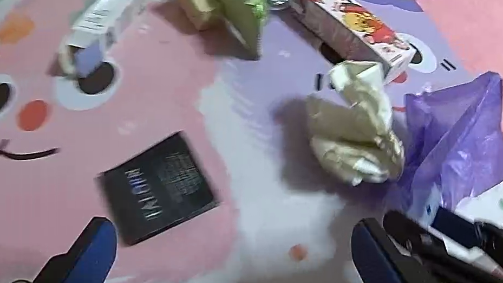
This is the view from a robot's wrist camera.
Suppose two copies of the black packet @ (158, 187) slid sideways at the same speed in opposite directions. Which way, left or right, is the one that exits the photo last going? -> Right.
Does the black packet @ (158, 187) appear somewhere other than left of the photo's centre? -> No.
